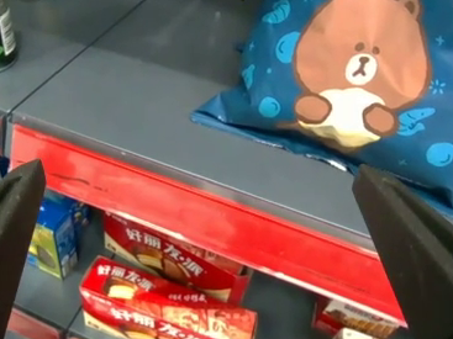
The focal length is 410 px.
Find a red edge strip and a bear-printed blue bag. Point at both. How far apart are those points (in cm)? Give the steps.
Red edge strip: pixel (283, 249), depth ≈ 26.6 cm
Bear-printed blue bag: pixel (385, 47), depth ≈ 23.8 cm
Offset in the image plane ≈ 13.5 cm
Depth offset = 26.6 − 23.8 = 2.8 cm
Distance = √(offset in the image plane² + depth offset²) = √(13.5² + 2.8²) = 13.8 cm
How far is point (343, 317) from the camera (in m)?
0.588
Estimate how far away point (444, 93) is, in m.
0.242
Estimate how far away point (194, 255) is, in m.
0.575
